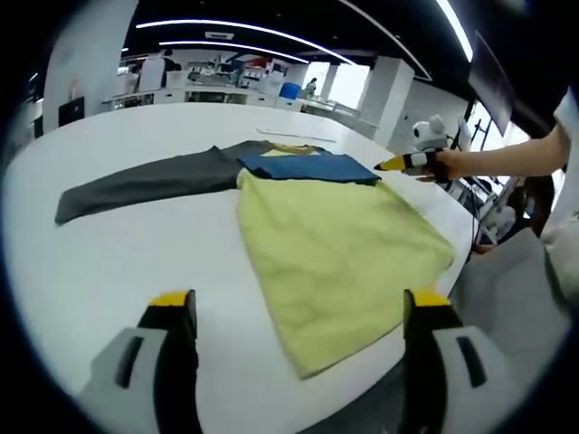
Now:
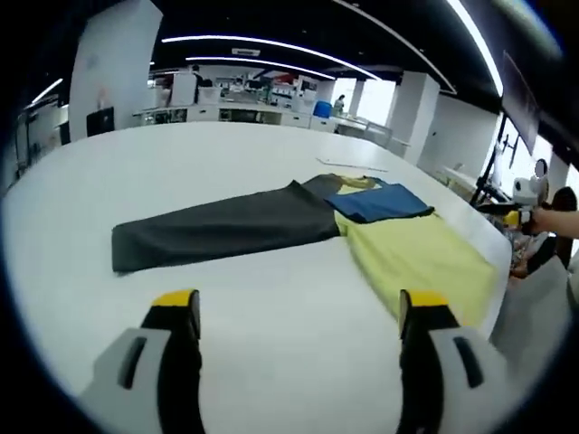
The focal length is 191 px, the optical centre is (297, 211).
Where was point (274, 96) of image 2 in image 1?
[245, 79]
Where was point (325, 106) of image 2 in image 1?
[292, 87]
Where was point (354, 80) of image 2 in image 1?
[327, 64]
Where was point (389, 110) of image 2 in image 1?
[361, 94]
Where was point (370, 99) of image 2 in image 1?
[342, 83]
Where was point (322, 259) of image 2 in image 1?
[210, 207]
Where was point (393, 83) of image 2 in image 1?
[368, 68]
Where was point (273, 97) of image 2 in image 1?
[244, 80]
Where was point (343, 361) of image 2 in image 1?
hidden
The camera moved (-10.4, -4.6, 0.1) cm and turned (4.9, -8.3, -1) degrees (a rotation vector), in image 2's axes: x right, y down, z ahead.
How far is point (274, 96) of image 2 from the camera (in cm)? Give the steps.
Match in image 1: (245, 79)
Lens distortion: too large to triangulate
Depth by eye ≈ 552.7 cm
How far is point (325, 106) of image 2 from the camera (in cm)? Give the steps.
Match in image 1: (292, 87)
Lens distortion: too large to triangulate
Depth by eye ≈ 247.3 cm
